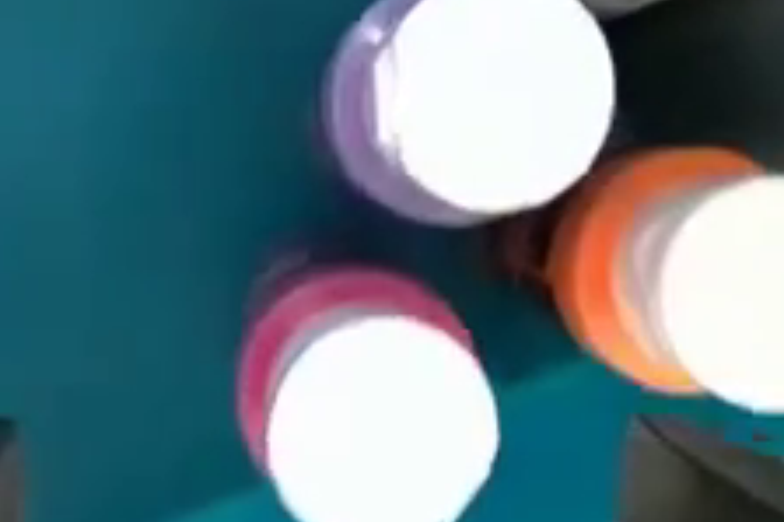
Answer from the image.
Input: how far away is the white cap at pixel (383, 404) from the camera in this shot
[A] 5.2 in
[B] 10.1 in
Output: A
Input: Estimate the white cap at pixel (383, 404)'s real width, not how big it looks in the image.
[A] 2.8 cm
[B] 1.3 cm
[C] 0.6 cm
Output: A
